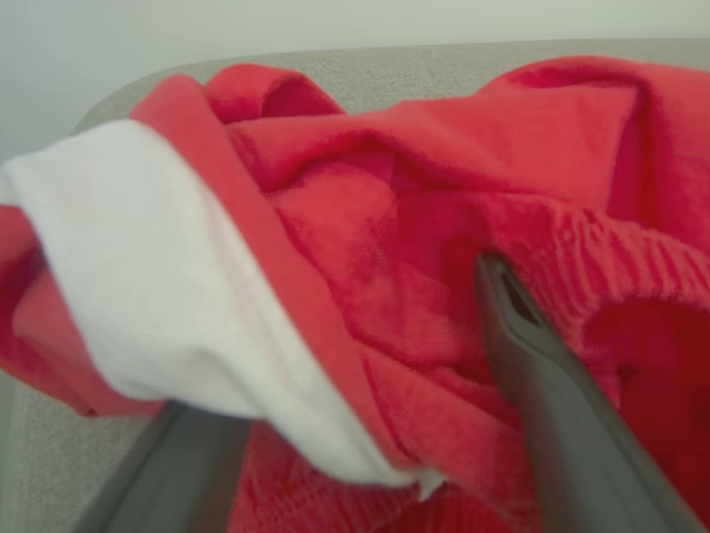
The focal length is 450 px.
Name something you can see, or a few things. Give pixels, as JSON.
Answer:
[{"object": "crumpled red-and-white garment", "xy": [361, 173]}]

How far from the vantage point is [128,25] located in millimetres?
319

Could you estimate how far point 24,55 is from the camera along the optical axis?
1.058 ft

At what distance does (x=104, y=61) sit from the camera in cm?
33.8

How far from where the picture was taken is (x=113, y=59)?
33.8cm

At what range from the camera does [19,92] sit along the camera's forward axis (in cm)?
34.6

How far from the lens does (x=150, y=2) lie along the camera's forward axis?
1.012ft

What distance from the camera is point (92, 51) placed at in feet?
1.081

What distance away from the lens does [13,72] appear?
0.331m
